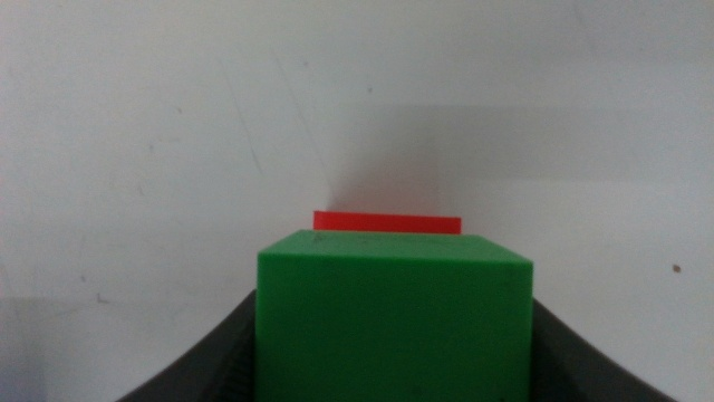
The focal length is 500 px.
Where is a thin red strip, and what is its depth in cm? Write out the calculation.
Position in the image: (387, 222)
Edge pixels: (313, 220), (461, 226)
Size in pixels = sqrt((461 - 313)^2 + (226 - 220)^2) = 148 px
True size: about 6.0 cm
Depth = focal length * true size / size in pixels = 500 * 6.0 / 148 = 20.3 cm
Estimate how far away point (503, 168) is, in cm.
21.2
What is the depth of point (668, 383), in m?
0.21
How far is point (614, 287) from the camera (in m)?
0.21
